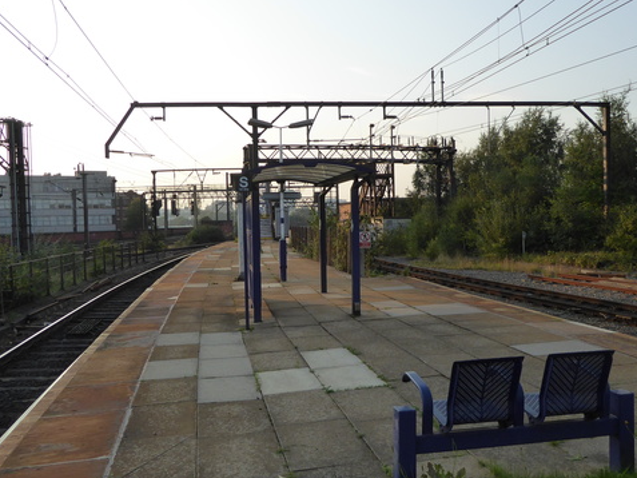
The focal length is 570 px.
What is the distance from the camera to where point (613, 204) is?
93.2 ft

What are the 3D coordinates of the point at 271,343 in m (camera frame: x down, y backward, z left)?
(1.75, -9.39, 0.78)

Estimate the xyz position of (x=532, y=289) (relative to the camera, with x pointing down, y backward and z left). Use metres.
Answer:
(1.40, -15.86, -5.96)

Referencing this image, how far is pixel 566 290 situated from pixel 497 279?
4.52 m

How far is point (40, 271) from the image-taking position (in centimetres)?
1696

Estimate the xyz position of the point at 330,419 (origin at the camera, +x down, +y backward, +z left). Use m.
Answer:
(1.81, -5.64, -0.12)

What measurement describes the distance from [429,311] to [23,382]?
7880mm

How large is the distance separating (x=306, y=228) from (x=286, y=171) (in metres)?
24.9

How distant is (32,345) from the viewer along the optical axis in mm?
10458

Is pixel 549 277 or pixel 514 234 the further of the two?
pixel 514 234

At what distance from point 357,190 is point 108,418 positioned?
7002mm

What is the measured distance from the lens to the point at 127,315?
12612mm

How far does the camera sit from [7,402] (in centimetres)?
731

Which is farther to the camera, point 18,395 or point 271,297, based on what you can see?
point 271,297

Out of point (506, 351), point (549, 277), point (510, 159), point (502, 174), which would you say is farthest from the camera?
point (510, 159)

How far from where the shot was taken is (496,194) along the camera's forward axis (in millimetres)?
35523

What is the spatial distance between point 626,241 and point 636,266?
156cm

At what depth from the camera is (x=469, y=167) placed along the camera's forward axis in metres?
56.9

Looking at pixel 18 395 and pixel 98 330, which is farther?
pixel 98 330

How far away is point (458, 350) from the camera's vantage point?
28.0ft

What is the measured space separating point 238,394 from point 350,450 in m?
2.11

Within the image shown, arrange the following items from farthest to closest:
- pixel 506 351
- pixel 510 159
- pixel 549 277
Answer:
1. pixel 510 159
2. pixel 549 277
3. pixel 506 351

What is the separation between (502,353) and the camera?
329 inches
